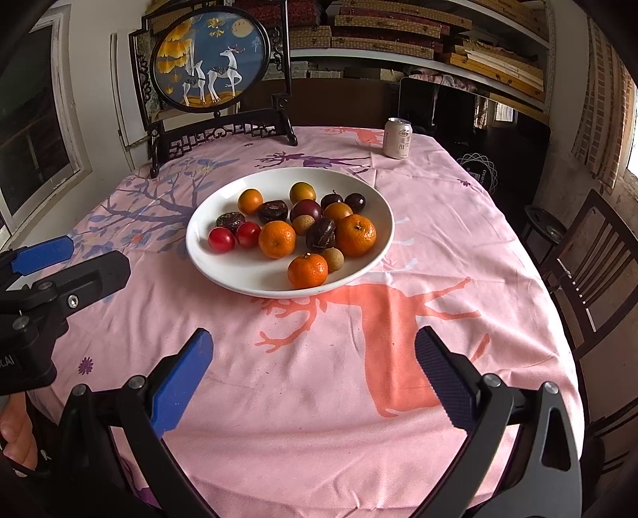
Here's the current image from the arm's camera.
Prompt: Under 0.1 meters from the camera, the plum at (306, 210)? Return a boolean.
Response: false

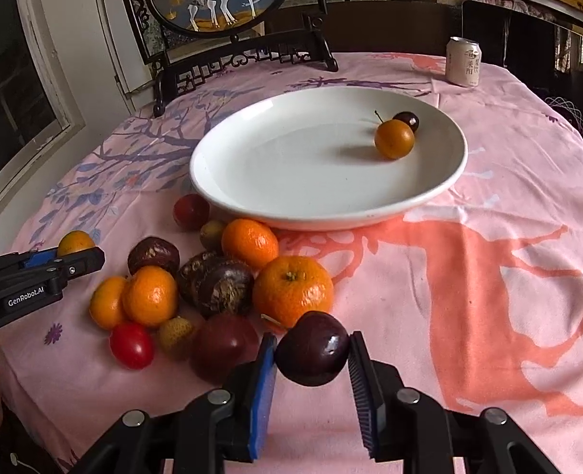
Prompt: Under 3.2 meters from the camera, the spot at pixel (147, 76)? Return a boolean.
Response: true

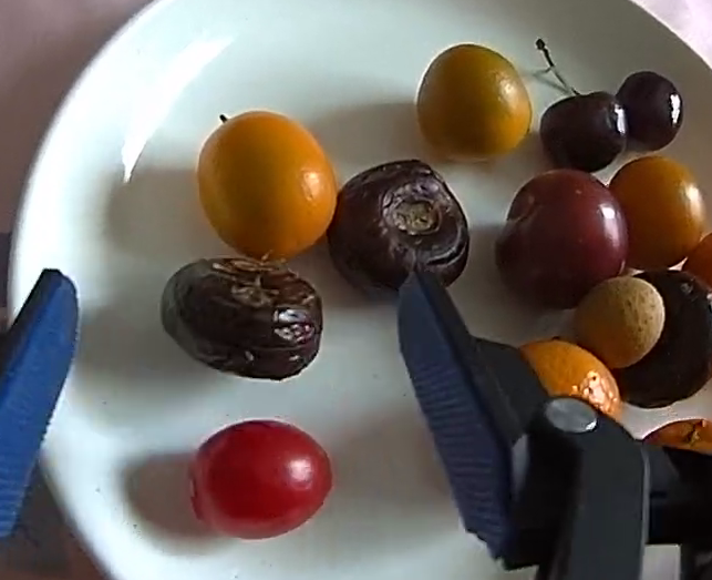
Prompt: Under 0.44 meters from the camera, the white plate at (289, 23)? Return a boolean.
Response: true

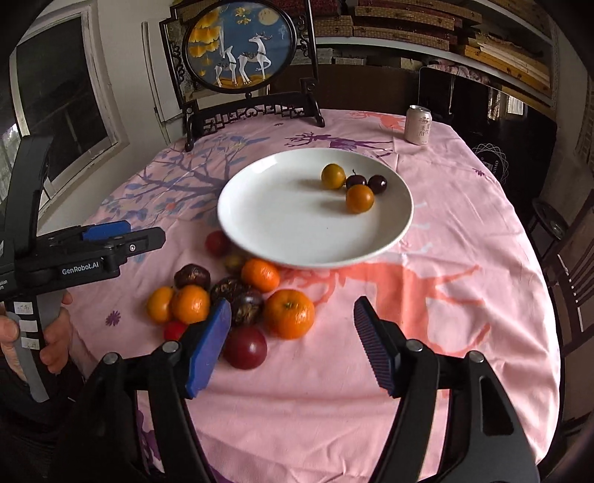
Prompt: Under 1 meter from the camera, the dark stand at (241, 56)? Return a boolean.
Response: true

